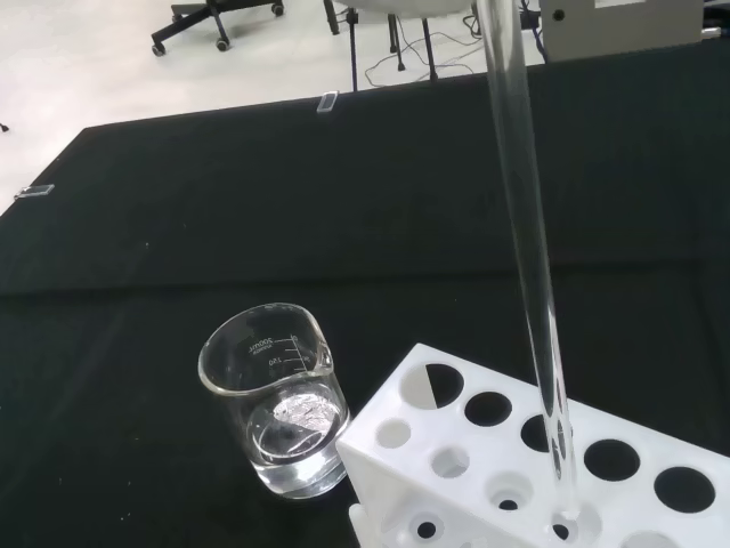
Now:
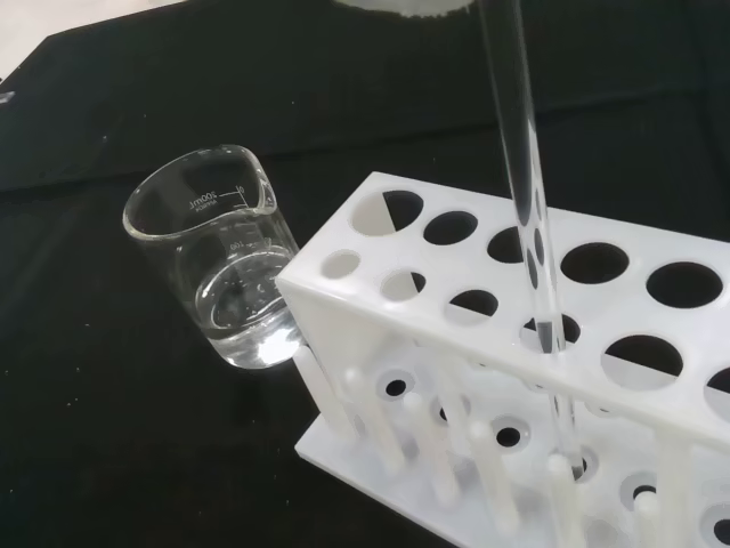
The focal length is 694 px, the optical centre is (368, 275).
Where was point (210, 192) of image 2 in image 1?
[267, 338]
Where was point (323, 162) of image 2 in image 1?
[353, 293]
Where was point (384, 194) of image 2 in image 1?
[427, 366]
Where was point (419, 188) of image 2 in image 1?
[458, 365]
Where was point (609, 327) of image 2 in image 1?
[625, 521]
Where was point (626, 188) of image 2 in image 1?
[626, 351]
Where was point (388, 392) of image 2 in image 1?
[419, 533]
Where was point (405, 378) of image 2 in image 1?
[435, 522]
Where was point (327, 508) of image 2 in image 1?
out of view
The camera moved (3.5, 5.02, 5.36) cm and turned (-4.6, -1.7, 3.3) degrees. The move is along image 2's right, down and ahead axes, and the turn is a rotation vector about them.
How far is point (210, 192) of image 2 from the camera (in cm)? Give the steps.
Same point in image 1: (267, 338)
Lens distortion: small
Without the rotation = (267, 338) rotated by (4.6, 1.7, -3.3) degrees = (290, 287)
Disparity in y = 287 - 192 = 95 px
Pixels from centre = 287 - 275 = 12 px
Depth = (focal length * move down - pixels from centre * move ahead) / disparity = (694 * 5.02 - 12 * 5.36) / 95 = (3483.88 - 64.32) / 95 = 3419.56 / 95 = 36.0 cm
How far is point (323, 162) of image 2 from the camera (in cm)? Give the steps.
Same point in image 1: (353, 293)
Lens distortion: small
Without the rotation = (353, 293) rotated by (4.6, 1.7, -3.3) degrees = (373, 238)
Disparity in y = 238 - 162 = 76 px
Pixels from centre = 238 - 275 = -37 px
Depth = (focal length * move down - pixels from centre * move ahead) / disparity = (694 * 5.02 - (-37) * 5.36) / 76 = (3483.88 - (-198.32)) / 76 = 3682.2 / 76 = 48.4 cm
